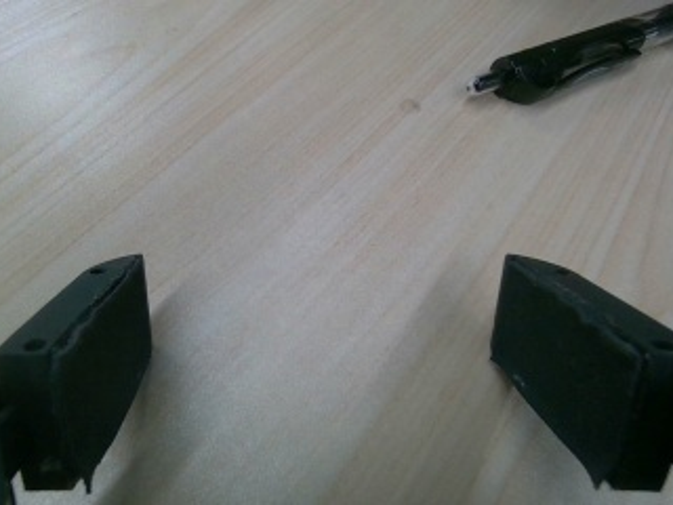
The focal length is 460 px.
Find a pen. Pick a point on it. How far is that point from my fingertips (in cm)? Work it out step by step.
Where the fingertips would meet: pixel (316, 283), depth ≈ 11.4 cm
Pen: pixel (592, 47), depth ≈ 14.0 cm
Forward = object depth − fingertip depth = 14.0 − 11.4 = 2.6 cm
Right of the fingertips ≈ 8.8 cm
Down from the fingertips ≈ -7.1 cm
Distance = √(forward² + right² + down²) = √(2.6² + 8.8² + (-7.1)²) = 11.6 cm
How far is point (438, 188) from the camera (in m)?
0.126
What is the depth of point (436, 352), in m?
0.103
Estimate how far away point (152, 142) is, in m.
0.133
